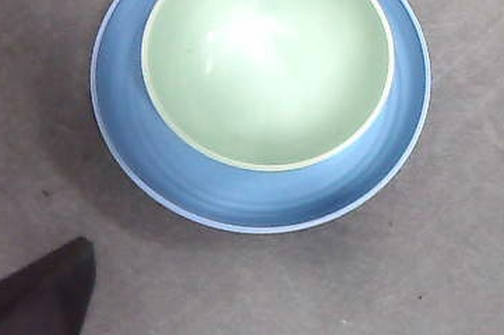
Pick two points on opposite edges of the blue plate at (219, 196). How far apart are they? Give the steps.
Physical size ≈ 20.1 cm
Opposite edges: (91, 79), (429, 79)
Apparent size = 429 - 91 = 338 px
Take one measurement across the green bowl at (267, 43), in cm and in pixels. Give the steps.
Physical size ≈ 14.0 cm
Opposite edges: (141, 57), (393, 57)
Apparent size = 393 - 141 = 252 px
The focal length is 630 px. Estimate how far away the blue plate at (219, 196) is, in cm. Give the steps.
Distance from the camera = focal length * physical size / apparent size = 630 * 20.1 / 338 = 37.5 cm
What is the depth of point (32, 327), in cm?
10.1
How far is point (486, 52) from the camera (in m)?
0.42
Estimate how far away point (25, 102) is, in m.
0.38
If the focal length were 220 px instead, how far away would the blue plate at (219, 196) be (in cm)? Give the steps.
Distance from the camera = focal length * physical size / apparent size = 220 * 20.1 / 338 = 13.1 cm
